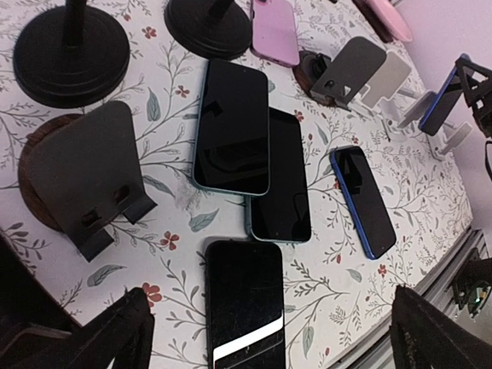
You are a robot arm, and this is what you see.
does the blue-edged phone located at [368, 211] fall within 50 centimetres of gripper tips
Answer: Yes.
